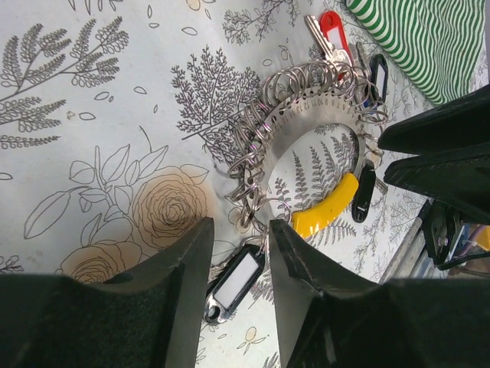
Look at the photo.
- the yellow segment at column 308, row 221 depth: 7.8 inches
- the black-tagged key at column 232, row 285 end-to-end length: 1.9 inches
